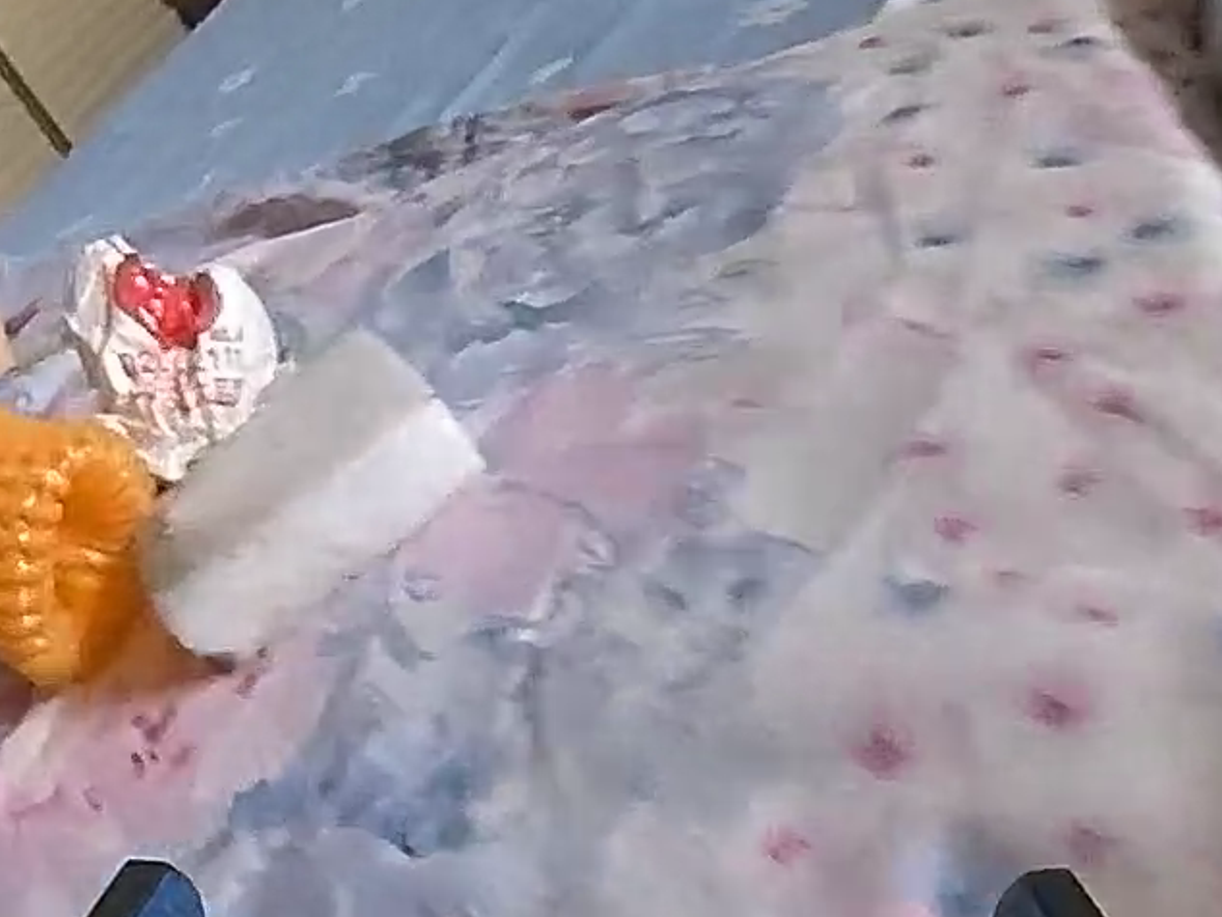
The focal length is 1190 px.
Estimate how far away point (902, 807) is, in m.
0.164
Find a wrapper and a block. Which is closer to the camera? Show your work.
Wrapper: pixel (170, 346), depth ≈ 30.9 cm
Block: pixel (315, 500), depth ≈ 24.9 cm
Comparison: 24.9 < 30.9
Answer: block
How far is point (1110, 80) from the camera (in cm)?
26.8
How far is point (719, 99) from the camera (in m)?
0.348
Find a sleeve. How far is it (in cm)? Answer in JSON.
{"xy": [6, 520], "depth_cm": 25.3}
